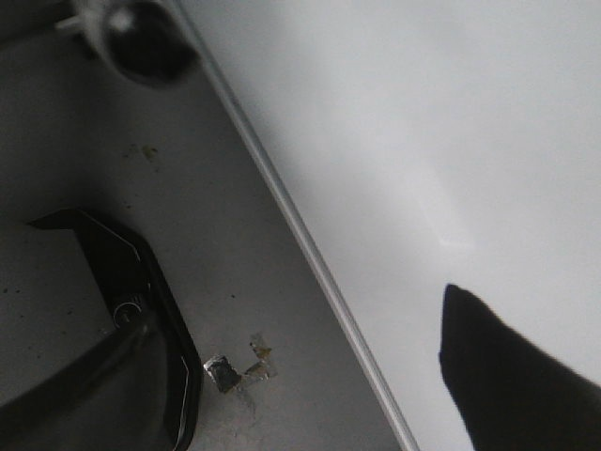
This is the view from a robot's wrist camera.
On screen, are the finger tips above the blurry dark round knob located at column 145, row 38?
No.
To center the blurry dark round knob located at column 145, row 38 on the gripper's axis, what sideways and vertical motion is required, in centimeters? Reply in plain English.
The gripper should go 3.6 cm left and 7.1 cm up.
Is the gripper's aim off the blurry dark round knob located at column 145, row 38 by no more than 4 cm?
no
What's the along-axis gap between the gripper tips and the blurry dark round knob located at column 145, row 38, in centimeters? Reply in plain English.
0.9 cm ahead.
